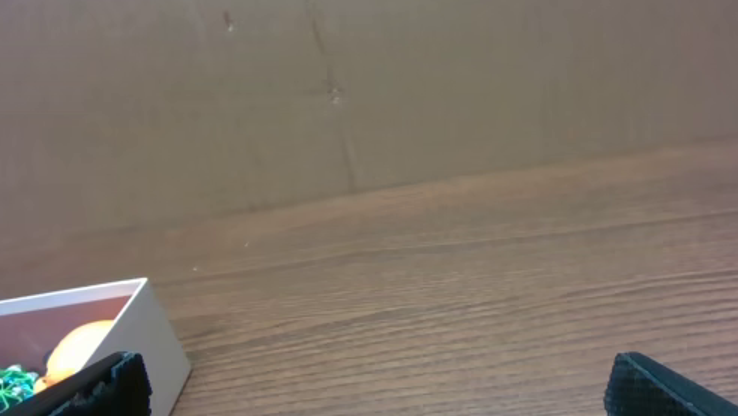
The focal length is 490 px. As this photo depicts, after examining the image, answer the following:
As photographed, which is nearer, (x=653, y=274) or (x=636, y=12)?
(x=653, y=274)

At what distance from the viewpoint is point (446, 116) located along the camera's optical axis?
23.25 inches

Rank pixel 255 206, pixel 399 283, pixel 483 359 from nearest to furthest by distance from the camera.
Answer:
1. pixel 483 359
2. pixel 399 283
3. pixel 255 206

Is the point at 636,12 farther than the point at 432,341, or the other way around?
the point at 636,12

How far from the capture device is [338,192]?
65.0 cm

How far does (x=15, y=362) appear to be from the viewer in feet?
1.317

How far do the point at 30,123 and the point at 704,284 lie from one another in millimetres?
774

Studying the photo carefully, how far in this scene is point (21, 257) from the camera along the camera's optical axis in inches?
27.32

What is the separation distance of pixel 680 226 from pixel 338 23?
406 millimetres

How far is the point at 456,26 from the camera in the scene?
54.2 centimetres

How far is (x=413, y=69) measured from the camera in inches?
22.38

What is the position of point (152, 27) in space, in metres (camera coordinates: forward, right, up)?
(0.571, -0.256, 0.213)

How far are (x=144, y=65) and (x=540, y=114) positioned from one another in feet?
1.590

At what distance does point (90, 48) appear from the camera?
0.589 meters

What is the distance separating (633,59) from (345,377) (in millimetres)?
467

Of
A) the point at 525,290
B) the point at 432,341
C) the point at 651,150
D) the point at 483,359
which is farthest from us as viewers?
the point at 651,150

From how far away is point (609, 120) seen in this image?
57.5cm

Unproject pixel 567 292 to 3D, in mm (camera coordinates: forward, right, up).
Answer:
(388, 159, -67)

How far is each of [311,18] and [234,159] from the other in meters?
0.208

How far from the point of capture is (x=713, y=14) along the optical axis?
513 millimetres

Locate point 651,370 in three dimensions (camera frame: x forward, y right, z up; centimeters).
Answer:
(8.2, 4.8, -2.8)

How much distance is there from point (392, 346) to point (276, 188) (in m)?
0.340

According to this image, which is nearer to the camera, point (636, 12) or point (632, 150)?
point (636, 12)
